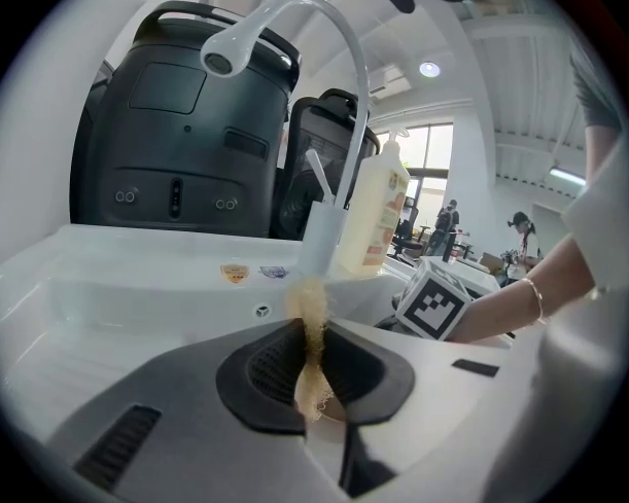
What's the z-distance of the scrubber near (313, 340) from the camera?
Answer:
Approximately 9.5 cm.
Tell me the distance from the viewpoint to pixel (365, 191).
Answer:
Approximately 25.7 cm.
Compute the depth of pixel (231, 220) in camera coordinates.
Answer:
Approximately 36.2 cm.
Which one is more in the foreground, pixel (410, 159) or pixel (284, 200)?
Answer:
Pixel (284, 200).
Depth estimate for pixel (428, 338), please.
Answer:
Approximately 13.9 cm.
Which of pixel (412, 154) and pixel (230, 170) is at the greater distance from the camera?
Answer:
Pixel (412, 154).
